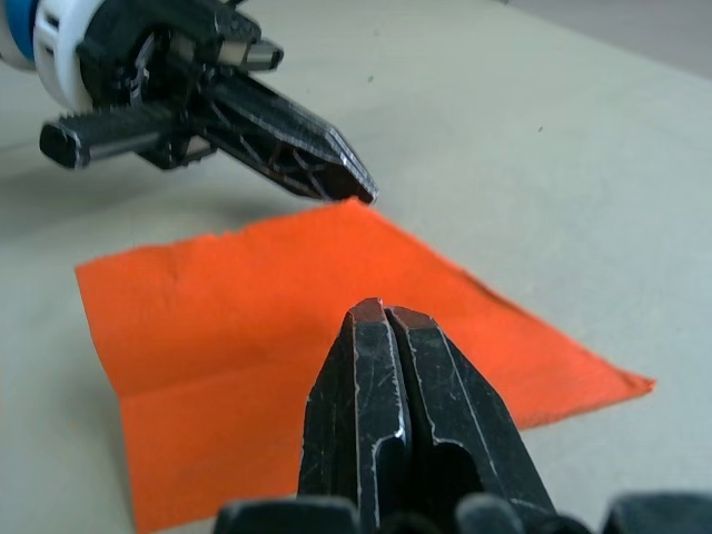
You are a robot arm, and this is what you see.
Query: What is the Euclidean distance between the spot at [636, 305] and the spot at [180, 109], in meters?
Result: Just about 0.180 m.
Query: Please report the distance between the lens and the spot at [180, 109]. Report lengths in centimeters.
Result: 16.1 cm or so.
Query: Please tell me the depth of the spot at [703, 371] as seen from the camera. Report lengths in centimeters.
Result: About 13.3 cm.
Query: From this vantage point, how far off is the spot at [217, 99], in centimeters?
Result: It's roughly 15.7 cm from the lens.
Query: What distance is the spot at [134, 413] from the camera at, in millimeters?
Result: Estimated at 119 mm.
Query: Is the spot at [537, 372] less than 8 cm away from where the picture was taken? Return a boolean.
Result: false
